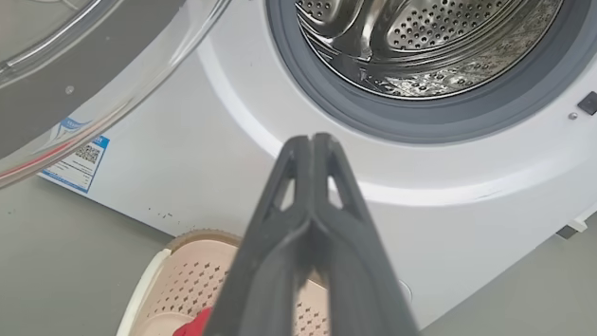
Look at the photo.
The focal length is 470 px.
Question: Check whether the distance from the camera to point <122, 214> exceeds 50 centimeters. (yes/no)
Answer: Yes

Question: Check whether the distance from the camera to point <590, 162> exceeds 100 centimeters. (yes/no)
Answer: No

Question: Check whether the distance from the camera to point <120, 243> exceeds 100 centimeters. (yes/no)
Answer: No

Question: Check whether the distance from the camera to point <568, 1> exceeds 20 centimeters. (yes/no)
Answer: Yes

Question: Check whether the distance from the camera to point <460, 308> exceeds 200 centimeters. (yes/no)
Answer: No

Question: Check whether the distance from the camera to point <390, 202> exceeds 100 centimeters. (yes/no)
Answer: No

